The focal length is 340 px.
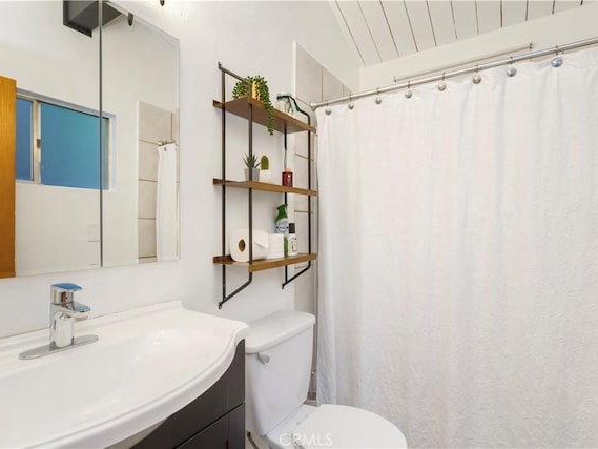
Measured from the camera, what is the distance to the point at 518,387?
4.66ft

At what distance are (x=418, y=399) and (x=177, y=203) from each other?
140 cm

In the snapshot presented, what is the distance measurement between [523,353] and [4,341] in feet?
5.67

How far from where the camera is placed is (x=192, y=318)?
1023 mm

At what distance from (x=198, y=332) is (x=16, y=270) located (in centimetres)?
44

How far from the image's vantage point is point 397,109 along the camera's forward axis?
1651 mm

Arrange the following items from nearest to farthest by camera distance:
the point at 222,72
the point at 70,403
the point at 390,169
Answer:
the point at 70,403, the point at 222,72, the point at 390,169

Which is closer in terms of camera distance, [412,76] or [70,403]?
[70,403]

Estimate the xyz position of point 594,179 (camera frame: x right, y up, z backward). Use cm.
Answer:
(112, 17, -129)

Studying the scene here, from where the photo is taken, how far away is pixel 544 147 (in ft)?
4.47

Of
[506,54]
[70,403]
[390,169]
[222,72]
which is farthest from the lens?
[506,54]

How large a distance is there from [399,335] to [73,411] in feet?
4.46

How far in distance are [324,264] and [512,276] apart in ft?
2.81

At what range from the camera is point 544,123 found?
1.37 meters

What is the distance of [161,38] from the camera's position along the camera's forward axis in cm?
109

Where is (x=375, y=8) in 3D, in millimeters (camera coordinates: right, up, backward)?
(443, 1245, -1971)

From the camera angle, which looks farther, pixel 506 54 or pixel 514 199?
pixel 506 54

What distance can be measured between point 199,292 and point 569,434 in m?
1.54

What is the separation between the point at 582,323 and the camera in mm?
1320

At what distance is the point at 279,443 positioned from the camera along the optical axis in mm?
1199

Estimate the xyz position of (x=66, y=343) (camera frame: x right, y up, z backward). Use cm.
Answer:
(-53, -27, -78)

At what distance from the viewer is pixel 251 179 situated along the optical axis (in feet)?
4.35
